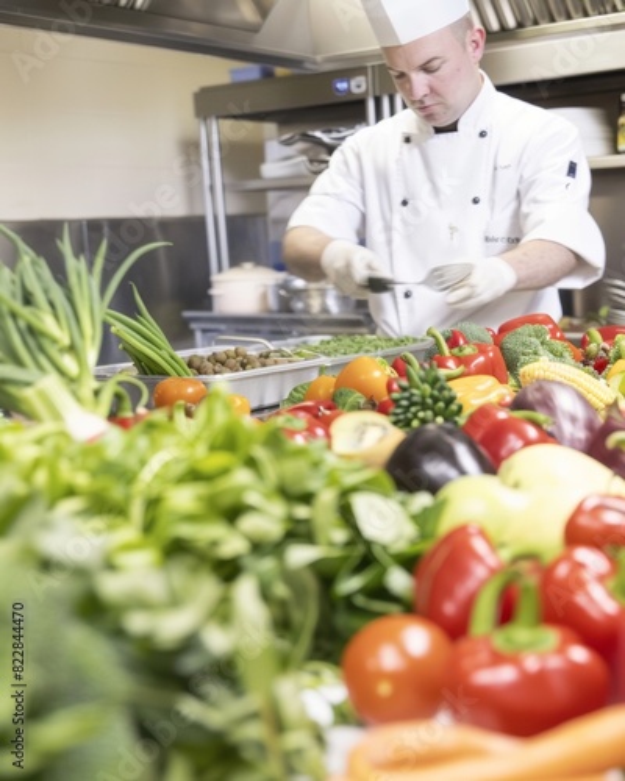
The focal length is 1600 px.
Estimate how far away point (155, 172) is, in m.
3.941
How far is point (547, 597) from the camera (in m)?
1.199
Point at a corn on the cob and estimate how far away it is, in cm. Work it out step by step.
Position in the image: (569, 378)
Edge pixels: (524, 366), (616, 395)
Span in the image = √((616 − 524)² + (395 − 366)²) = 96 px
Actual span ≈ 11.1 cm
Depth = focal length × actual span ÷ span in the image = 1600 × 11.1 ÷ 96 = 185.0 cm
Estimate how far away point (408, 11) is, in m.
2.725
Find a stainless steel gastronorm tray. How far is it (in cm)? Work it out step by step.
Position in the image: (271, 377)
Edge pixels: (99, 377), (424, 355)
Span in the image = √((424 − 99)² + (377 − 355)²) = 326 px
Actual span ≈ 46.3 cm
Depth = focal length × actual span ÷ span in the image = 1600 × 46.3 ÷ 326 = 227.2 cm
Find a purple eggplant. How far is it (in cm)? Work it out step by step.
Position in the image: (561, 411)
Edge pixels: (525, 386), (594, 436)
Span in the image = √((594 − 525)² + (436 − 386)²) = 85 px
Actual span ≈ 8.5 cm
Depth = focal length × actual span ÷ span in the image = 1600 × 8.5 ÷ 85 = 160.0 cm
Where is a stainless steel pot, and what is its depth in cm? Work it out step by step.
Position in the image: (308, 297)
Edge pixels: (267, 294), (355, 303)
Span in the image = √((355 − 267)² + (303 − 294)²) = 88 px
Actual span ≈ 19.6 cm
Depth = focal length × actual span ÷ span in the image = 1600 × 19.6 ÷ 88 = 356.4 cm
